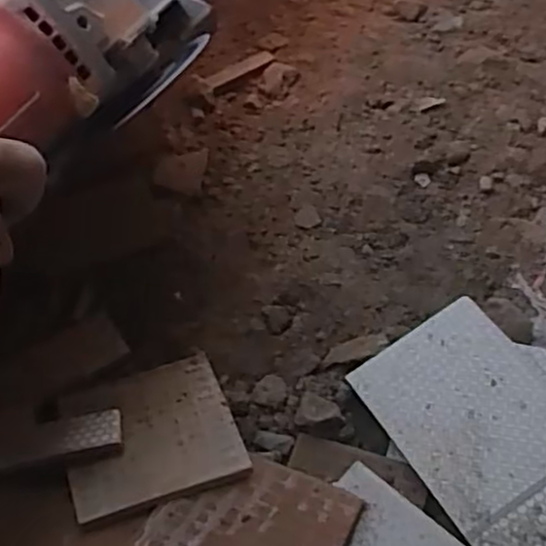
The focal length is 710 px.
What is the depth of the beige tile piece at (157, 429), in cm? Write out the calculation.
Endpoints: (67, 476), (234, 420)
Actual span ~ 10.5 cm
Apparent span = sqrt((234 - 67)**2 + (476 - 420)**2) = 176 px
Distance = focal length * actual span / apparent span = 710 * 10.5 / 176 = 42.4 cm
